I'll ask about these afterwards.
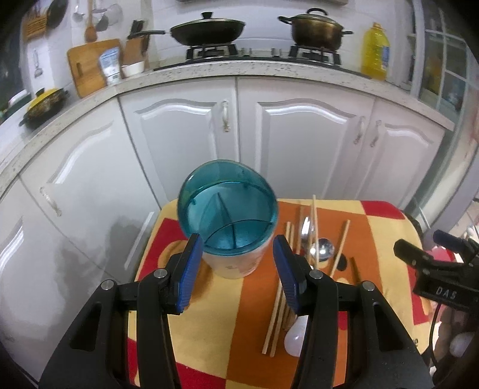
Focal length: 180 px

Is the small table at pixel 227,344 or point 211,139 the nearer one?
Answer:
small table at pixel 227,344
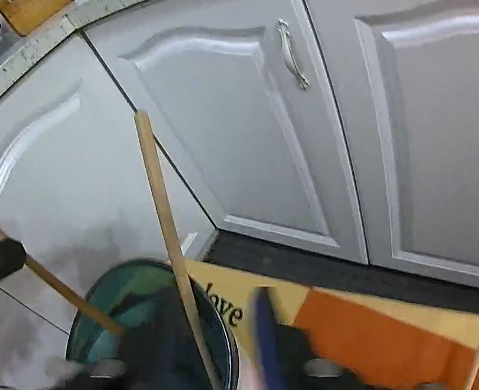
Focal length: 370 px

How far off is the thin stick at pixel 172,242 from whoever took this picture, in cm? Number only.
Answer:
18.5
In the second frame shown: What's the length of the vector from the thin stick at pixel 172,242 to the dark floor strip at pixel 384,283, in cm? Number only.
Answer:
72.4
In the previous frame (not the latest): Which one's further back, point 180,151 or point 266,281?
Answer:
point 180,151
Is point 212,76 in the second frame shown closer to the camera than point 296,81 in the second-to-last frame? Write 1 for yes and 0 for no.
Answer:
0
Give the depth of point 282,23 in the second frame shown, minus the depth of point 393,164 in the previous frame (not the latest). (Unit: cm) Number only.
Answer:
-11.2
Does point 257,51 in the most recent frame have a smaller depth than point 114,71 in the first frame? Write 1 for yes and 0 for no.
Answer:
1
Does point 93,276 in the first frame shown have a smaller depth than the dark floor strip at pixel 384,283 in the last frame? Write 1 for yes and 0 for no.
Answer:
1
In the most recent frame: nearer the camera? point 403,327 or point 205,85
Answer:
point 403,327
